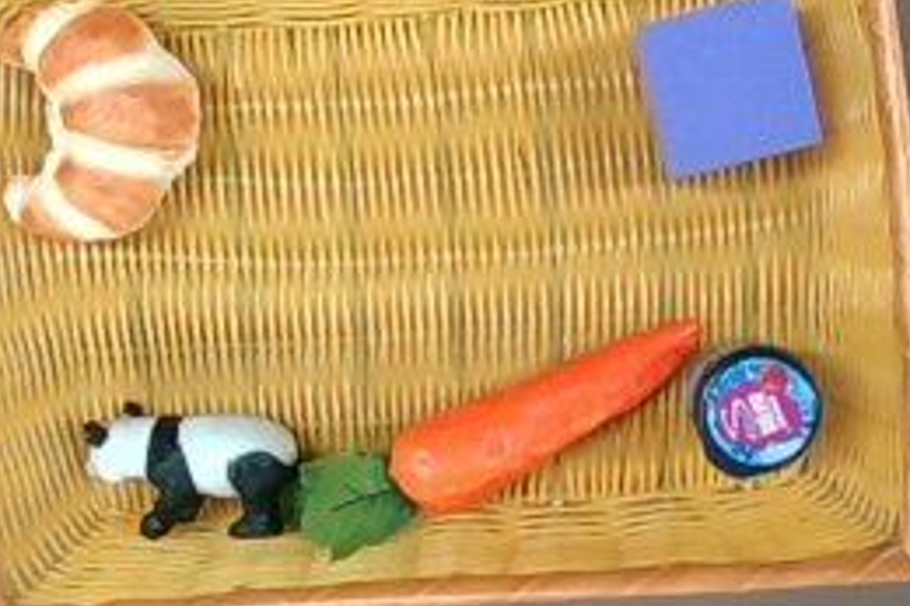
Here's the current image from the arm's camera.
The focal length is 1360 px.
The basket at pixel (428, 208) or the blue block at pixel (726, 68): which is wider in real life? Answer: The basket
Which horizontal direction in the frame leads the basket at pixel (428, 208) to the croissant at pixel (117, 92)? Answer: Left
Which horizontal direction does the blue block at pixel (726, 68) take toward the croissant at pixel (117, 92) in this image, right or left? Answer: Left
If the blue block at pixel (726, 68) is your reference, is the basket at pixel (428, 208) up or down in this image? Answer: Down
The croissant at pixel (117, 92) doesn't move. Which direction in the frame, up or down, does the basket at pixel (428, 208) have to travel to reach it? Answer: Up
